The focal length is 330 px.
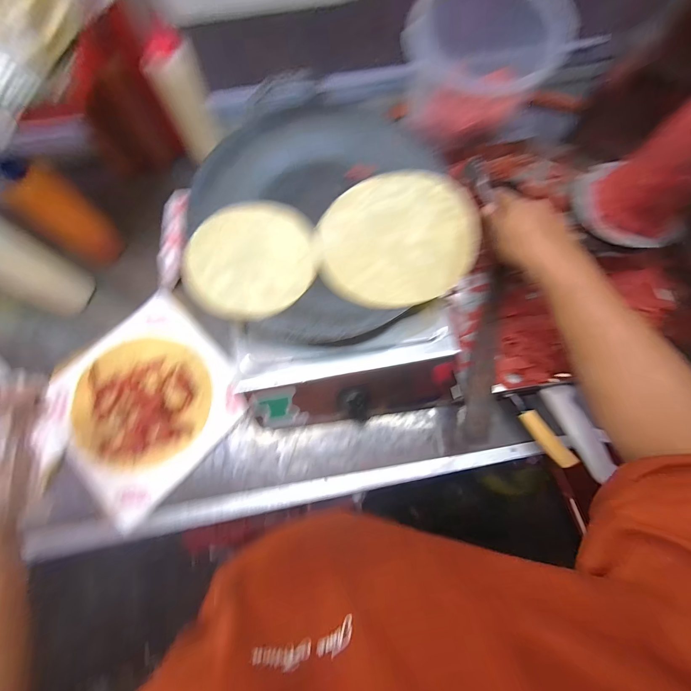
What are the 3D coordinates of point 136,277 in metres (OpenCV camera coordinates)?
(-0.393, -0.128, 0.619)

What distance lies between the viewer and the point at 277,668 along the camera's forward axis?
22.5 centimetres

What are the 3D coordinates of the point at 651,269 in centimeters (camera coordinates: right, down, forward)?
(45.7, -11.3, 49.0)

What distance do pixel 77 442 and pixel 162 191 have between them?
47.2 centimetres

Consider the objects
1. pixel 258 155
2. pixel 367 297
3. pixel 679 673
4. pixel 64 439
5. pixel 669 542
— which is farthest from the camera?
pixel 64 439

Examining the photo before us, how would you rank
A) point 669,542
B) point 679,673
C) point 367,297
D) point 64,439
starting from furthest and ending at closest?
1. point 64,439
2. point 367,297
3. point 669,542
4. point 679,673

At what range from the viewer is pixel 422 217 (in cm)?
40.9

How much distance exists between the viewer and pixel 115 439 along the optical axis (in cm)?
49.7

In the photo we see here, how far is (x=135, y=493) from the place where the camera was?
47.0cm

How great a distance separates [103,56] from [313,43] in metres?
0.708

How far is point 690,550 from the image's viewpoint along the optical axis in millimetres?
232

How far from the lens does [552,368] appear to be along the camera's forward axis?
464 mm

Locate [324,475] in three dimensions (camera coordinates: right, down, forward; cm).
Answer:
(-3.0, 18.8, 47.4)

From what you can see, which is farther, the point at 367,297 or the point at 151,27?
the point at 151,27

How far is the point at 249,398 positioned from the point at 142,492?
0.228 m

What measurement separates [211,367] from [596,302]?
51.1 cm

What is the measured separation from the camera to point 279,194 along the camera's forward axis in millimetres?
447

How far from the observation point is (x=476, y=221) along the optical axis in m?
0.392

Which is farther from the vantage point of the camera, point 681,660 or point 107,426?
point 107,426

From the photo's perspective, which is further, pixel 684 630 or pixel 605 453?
pixel 605 453

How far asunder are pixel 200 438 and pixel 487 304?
48.0 cm

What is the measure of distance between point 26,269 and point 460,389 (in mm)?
635

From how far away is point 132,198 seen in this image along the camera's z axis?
23.87 inches
